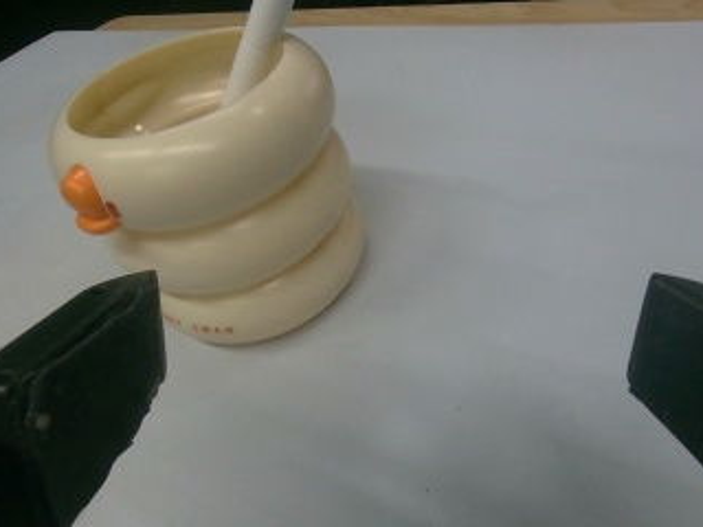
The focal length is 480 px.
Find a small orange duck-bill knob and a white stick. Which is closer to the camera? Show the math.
Small orange duck-bill knob: at (99, 216), depth ≈ 14.5 cm
White stick: at (242, 73), depth ≈ 16.5 cm
Compare the depths: 14.5 < 16.5
Closer to the camera: small orange duck-bill knob
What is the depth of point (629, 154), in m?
0.242
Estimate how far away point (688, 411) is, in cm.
7.5
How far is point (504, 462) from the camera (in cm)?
15.4
